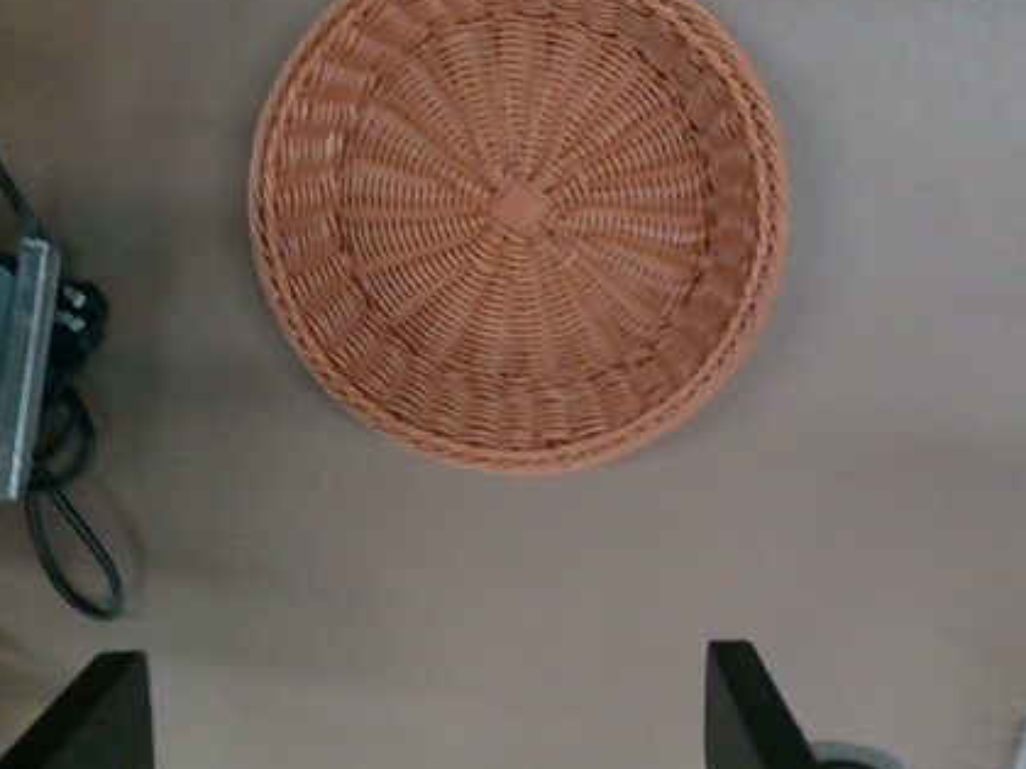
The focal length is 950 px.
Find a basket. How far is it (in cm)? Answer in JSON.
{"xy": [521, 194], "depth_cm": 54.9}
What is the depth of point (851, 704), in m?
0.638
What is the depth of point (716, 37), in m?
0.486
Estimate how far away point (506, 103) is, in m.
0.538
